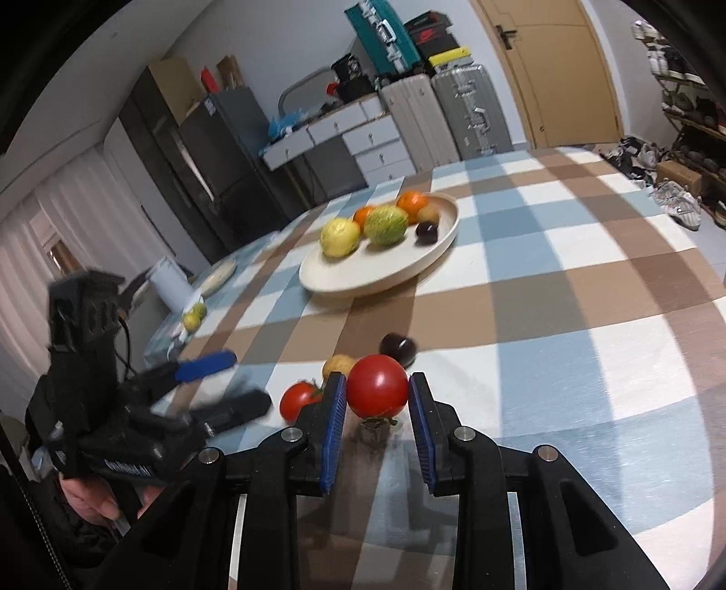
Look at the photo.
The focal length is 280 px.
* **closer one (the point at column 376, row 487, the point at column 576, row 138):** the point at column 376, row 487
* **the point at column 269, row 264 depth:** 48.8 cm
* **the point at column 208, row 112 depth:** 139.7 cm
* **depth to the point at column 610, row 290:** 15.0 cm
* **camera-to-point at column 339, row 377 distance:** 11.4 cm
* **depth of the point at column 360, row 89:** 131.7 cm
* **the point at column 376, row 487–the point at column 610, row 290 distance:** 20.7 cm
* **3D distance between the point at column 360, row 89 and the point at column 576, row 138:** 170.1 cm
